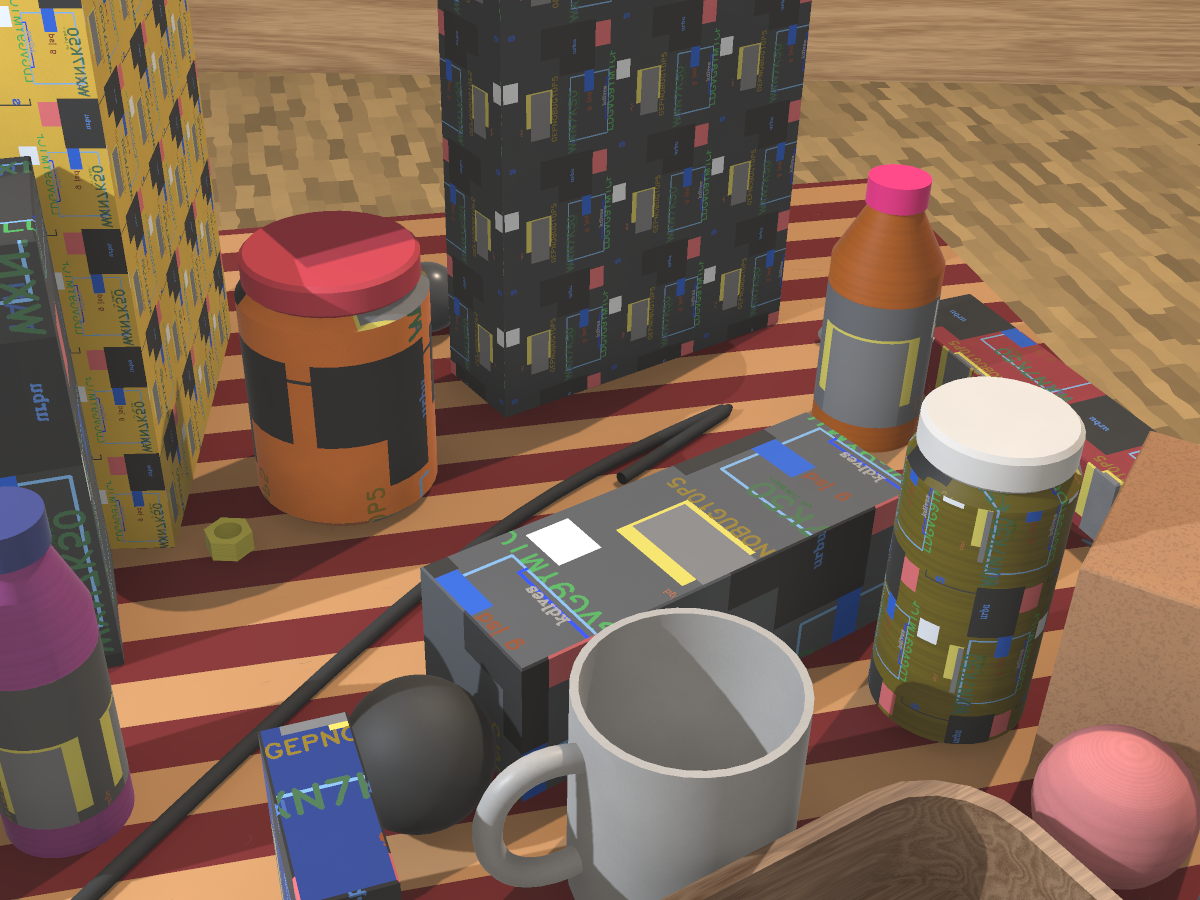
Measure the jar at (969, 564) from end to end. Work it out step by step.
Actual size ≈ 14.4 cm
Opposite edges: (926, 738), (1015, 380)
Apparent size = √((1015 − 926)² + (738 − 380)²) = 369 px
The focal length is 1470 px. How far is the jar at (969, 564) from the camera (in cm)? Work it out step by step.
Depth = focal length × actual size / apparent size = 1470 × 14.4 / 369 = 57.4 cm
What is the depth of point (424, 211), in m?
2.758
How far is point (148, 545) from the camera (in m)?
0.671
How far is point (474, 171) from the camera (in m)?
0.715
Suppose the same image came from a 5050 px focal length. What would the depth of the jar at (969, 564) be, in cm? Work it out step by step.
Depth = focal length × actual size / apparent size = 5050 × 14.4 / 369 = 197.1 cm
